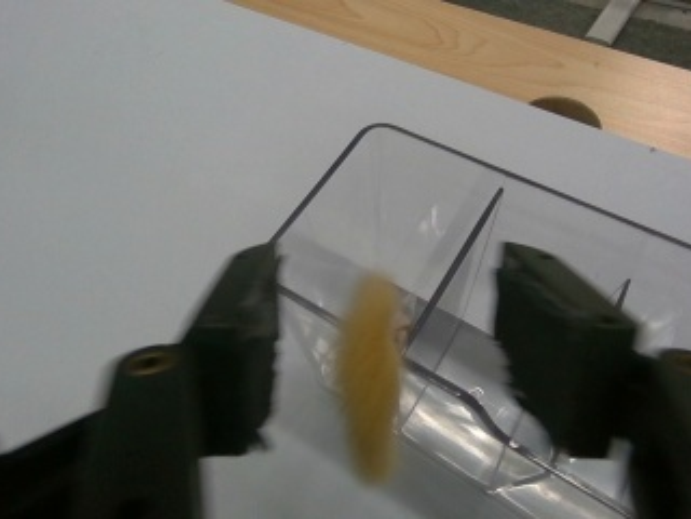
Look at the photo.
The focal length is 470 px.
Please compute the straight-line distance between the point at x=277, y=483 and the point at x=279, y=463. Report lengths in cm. 0.7
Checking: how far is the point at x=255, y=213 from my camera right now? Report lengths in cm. 25.6
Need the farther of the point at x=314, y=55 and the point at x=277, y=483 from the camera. point at x=314, y=55
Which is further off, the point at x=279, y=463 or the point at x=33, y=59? point at x=33, y=59
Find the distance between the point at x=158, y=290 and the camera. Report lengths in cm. 23.7
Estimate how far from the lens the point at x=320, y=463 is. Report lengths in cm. 19.0
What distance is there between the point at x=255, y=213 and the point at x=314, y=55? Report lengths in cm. 13.3
